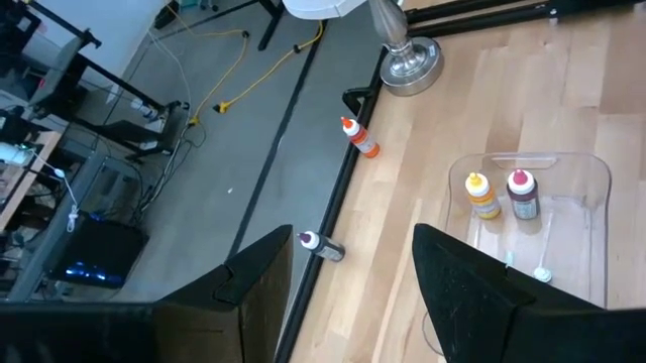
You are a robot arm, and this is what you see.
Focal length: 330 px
- required lateral move for the yellow-orange bottle at x=482, y=198: Right.
